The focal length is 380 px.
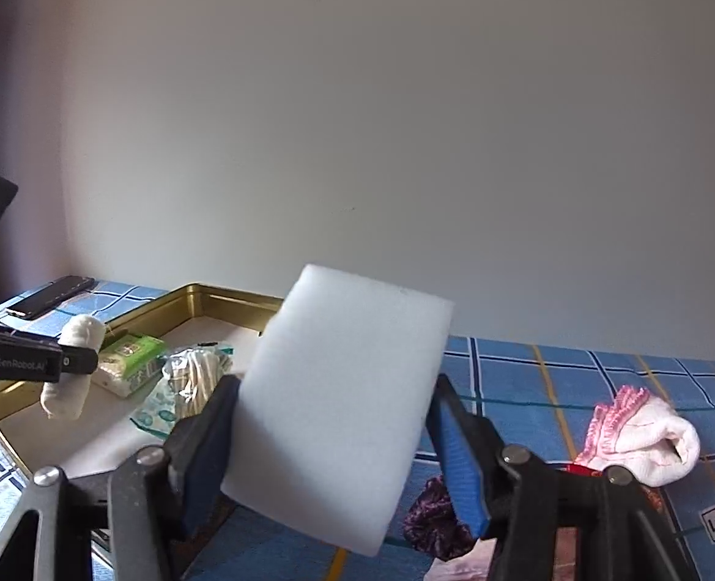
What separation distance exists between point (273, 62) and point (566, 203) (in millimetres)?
366

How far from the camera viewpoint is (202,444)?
79 millimetres

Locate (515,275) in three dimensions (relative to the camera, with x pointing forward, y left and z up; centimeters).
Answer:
(39.4, -17.8, 1.6)

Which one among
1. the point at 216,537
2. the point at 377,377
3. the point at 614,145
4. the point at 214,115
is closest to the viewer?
the point at 377,377

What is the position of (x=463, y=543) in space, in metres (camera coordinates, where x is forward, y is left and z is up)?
(0.155, -0.057, -0.129)

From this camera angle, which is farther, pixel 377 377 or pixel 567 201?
pixel 567 201

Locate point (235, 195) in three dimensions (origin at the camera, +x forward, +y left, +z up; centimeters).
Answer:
(43.3, 14.9, 11.7)

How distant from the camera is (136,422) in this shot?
0.210 m

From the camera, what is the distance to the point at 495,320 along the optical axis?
0.415 meters

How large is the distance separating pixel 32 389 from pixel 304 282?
10.75 inches

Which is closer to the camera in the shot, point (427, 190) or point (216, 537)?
point (216, 537)

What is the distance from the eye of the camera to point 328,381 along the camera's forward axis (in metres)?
0.105

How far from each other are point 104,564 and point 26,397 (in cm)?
16.7

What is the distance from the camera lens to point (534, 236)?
376mm

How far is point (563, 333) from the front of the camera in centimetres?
40.1

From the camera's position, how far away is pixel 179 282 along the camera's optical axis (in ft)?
1.610

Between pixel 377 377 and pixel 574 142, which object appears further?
pixel 574 142

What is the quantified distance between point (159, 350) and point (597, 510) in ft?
1.101

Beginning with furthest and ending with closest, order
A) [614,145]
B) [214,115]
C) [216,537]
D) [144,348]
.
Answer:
[214,115], [614,145], [144,348], [216,537]

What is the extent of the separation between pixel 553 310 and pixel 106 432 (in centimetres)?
46.0

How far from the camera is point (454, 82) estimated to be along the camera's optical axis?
34.1 centimetres

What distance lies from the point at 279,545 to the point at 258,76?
0.452 metres

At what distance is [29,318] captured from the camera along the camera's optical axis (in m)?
0.373
